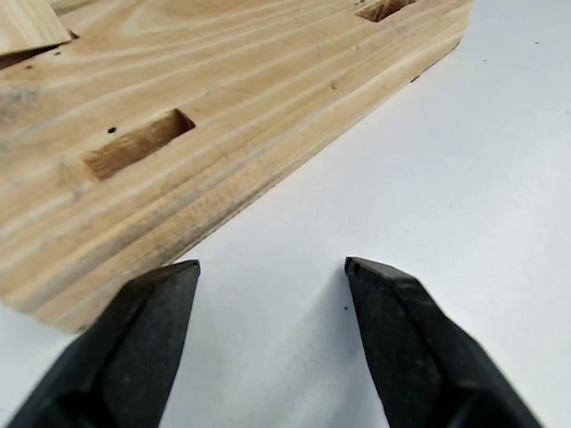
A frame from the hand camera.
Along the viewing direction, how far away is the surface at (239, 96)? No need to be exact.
Approximately 0.11m.
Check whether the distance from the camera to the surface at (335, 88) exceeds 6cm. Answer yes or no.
Yes.
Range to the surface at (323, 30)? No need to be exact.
Approximately 0.14m.
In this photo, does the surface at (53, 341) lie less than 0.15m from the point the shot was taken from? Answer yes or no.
Yes.
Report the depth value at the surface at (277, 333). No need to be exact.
Approximately 0.09m.
